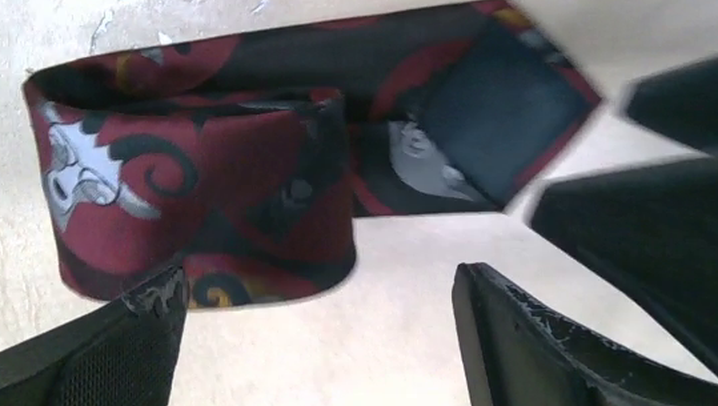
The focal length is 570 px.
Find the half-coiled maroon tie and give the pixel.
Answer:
(188, 175)

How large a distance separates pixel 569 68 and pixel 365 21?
0.074 m

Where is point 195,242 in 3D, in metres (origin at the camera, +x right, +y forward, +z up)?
(-0.047, 0.165, -0.011)

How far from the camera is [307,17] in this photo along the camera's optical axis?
0.652 feet

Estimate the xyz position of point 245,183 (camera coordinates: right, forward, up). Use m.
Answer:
(-0.031, 0.157, 0.006)

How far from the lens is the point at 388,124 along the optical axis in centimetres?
20.5

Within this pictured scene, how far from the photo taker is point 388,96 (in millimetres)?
203

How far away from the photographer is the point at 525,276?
239mm

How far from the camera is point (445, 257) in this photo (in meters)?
0.235

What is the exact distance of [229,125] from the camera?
0.149 m

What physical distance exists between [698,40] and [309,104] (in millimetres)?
148

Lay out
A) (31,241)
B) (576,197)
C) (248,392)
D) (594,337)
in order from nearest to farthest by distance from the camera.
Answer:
1. (594,337)
2. (576,197)
3. (31,241)
4. (248,392)

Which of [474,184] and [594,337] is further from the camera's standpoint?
[474,184]

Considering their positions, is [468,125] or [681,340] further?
[468,125]

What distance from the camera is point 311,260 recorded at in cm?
17.5

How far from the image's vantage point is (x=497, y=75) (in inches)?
7.92

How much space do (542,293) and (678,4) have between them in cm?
12.3

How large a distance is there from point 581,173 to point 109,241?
0.170m
